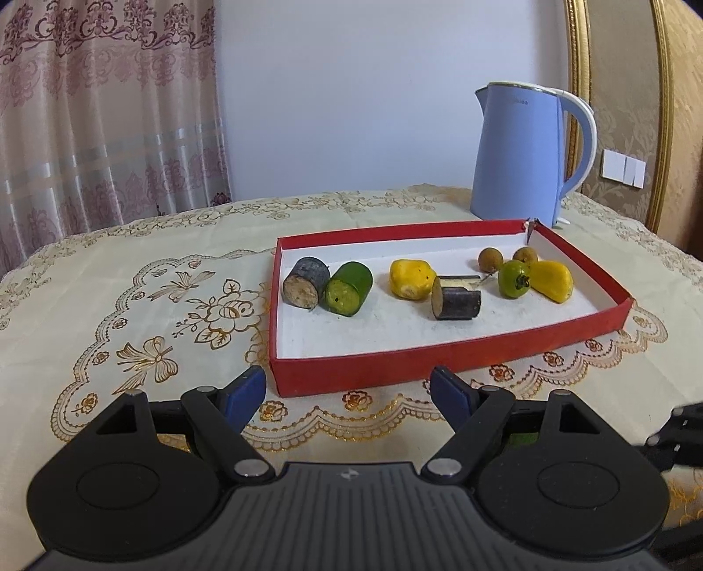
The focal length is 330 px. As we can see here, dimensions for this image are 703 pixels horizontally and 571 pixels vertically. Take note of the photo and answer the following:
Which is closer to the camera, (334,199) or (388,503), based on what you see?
(388,503)

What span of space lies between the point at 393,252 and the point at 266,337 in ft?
0.579

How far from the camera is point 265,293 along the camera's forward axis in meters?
0.309

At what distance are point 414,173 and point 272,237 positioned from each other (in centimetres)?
78.8

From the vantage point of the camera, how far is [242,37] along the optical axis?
914 mm

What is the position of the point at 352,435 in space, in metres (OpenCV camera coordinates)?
(0.002, 0.082, 0.176)

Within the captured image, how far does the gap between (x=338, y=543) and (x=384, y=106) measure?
44.78 inches

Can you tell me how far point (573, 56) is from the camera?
0.583 m

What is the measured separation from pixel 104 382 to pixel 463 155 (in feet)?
3.603

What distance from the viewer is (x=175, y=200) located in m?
1.071

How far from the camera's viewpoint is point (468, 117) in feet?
2.953

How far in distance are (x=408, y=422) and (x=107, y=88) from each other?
105.7 cm

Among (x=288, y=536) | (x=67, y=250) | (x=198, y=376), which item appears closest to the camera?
(x=288, y=536)

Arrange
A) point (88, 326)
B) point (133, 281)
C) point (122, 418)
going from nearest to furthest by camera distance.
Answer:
point (122, 418) < point (88, 326) < point (133, 281)

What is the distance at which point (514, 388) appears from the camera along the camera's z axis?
197 millimetres

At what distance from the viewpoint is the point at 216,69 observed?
0.997 m

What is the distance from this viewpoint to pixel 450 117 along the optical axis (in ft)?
3.016

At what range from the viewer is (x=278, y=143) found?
112.3cm

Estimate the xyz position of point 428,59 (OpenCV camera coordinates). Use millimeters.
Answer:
(252, -737, 831)

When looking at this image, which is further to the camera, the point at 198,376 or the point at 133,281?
the point at 133,281

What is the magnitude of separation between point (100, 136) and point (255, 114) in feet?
1.966

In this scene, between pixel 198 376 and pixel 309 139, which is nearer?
pixel 198 376

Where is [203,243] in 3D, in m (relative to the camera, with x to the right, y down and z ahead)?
(-0.200, -0.068, 0.420)
